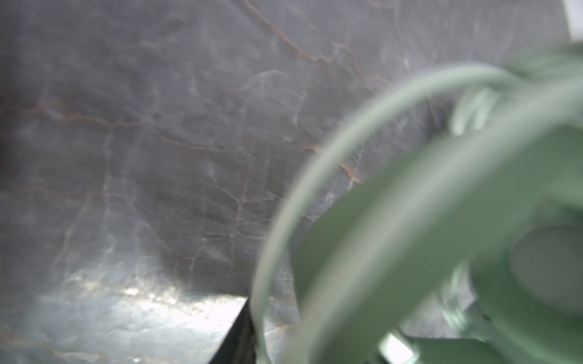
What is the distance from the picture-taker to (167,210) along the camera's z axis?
7.8cm

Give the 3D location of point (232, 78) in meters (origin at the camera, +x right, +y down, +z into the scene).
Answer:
(-0.021, -0.037, 0.075)

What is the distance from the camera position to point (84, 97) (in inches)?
2.44

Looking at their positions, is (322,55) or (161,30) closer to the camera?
(161,30)

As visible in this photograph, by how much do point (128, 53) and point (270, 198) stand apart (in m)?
0.067

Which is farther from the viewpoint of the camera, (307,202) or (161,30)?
(307,202)

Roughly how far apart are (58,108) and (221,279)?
7.9 centimetres

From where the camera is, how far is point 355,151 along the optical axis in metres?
0.103

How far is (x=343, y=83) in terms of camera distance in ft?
0.302

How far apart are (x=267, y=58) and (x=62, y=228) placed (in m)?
0.090

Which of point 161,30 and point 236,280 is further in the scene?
point 236,280

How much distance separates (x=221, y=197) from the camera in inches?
3.31

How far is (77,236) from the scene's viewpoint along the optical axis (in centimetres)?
6.9

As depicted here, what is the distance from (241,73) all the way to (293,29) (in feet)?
0.087

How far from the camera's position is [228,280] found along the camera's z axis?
0.094 meters

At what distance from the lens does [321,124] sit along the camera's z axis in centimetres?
9.3

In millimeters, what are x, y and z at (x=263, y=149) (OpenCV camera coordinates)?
(-11, -14, 86)

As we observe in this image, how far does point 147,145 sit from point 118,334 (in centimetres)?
7.3

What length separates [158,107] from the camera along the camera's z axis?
0.227 ft

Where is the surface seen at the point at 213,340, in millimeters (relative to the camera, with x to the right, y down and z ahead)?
(-37, 70, 99)

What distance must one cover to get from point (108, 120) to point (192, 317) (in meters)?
0.081
